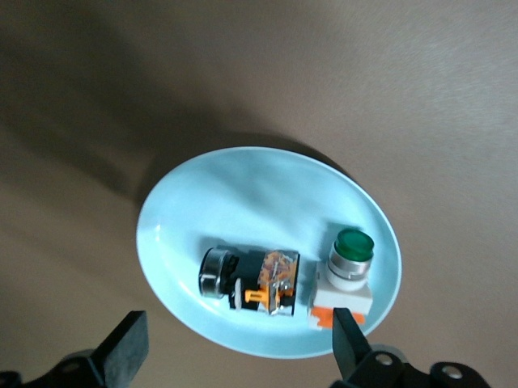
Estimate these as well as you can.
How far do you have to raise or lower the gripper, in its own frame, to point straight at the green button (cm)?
3.0 cm up
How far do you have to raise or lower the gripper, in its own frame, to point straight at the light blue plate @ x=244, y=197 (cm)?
5.8 cm up
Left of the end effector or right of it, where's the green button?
right
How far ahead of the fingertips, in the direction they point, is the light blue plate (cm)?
5.0 cm
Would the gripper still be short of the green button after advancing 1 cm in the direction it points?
yes
